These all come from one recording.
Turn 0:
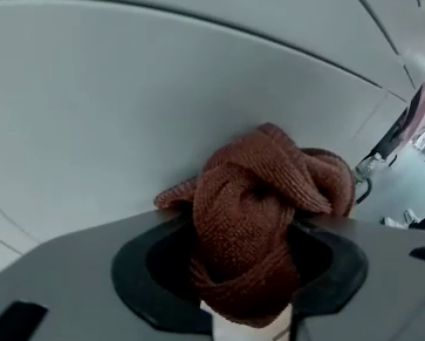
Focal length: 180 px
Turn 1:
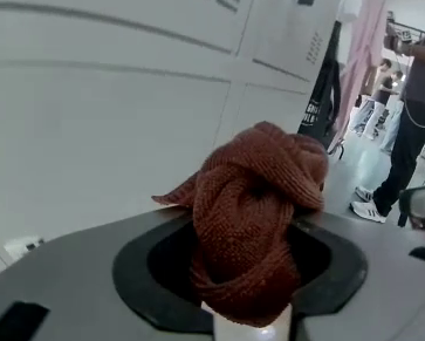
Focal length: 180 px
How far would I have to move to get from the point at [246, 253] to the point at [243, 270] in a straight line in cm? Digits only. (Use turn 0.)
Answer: 1
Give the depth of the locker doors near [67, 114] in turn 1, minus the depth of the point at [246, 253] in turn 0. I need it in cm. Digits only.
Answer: 3
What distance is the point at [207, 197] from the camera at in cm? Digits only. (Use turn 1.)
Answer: 9
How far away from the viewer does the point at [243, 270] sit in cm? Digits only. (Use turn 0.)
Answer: 10
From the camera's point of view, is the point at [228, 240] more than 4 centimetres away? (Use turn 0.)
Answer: yes
